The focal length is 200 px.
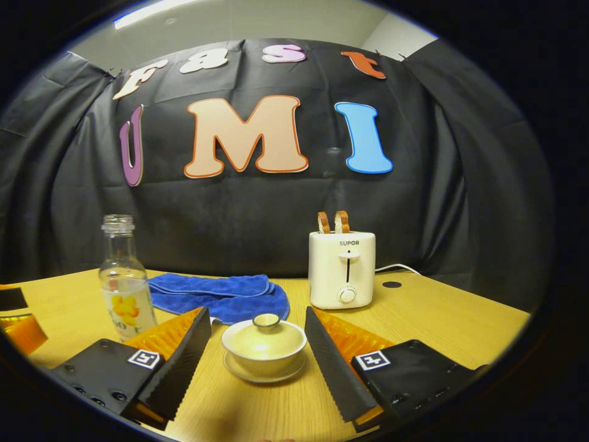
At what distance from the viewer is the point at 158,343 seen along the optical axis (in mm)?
69

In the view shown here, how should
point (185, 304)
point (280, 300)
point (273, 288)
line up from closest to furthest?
point (185, 304), point (280, 300), point (273, 288)

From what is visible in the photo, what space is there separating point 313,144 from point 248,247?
1.379 ft

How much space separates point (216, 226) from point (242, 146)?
292 millimetres

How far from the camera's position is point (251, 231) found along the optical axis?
58.2cm

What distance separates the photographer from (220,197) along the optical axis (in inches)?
21.92

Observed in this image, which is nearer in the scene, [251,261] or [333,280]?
[333,280]

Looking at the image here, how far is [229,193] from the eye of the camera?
55.7 cm

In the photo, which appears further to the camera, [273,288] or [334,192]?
[334,192]

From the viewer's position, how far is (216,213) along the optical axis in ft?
1.846

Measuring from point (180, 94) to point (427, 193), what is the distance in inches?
40.03

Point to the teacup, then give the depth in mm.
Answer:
(264, 347), 152 mm

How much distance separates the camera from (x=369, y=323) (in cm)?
29.5

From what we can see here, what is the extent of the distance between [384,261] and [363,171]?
0.337m

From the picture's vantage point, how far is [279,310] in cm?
35.4

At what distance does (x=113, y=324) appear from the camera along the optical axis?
0.419 feet

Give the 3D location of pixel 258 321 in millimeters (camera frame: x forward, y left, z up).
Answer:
(173, 33, -115)

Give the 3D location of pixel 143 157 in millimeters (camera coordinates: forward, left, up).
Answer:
(505, 514, 263)
